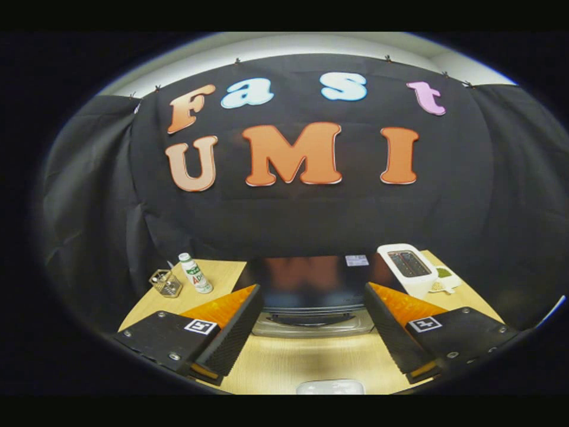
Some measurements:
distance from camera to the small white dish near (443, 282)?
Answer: 478 millimeters
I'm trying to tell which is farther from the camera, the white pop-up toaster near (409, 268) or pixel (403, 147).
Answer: pixel (403, 147)
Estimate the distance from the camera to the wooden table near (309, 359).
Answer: 319 millimeters
